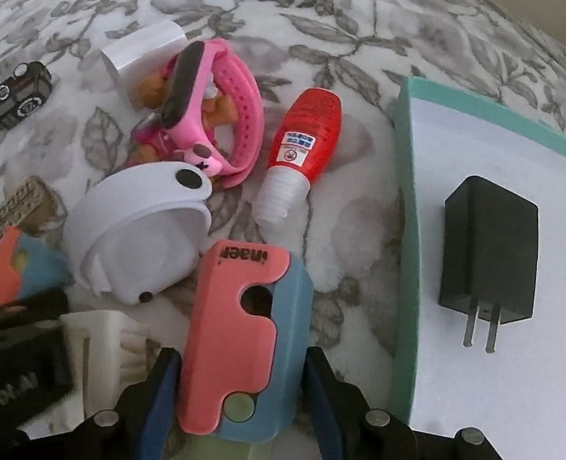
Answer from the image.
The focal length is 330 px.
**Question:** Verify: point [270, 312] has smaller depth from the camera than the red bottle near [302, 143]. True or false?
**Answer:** True.

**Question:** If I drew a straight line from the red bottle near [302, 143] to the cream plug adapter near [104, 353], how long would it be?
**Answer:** 11.3 centimeters.

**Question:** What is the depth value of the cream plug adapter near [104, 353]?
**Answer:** 9.4 centimeters.

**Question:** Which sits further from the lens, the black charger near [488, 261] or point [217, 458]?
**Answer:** The black charger near [488, 261].

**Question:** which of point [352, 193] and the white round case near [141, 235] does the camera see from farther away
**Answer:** Point [352, 193].

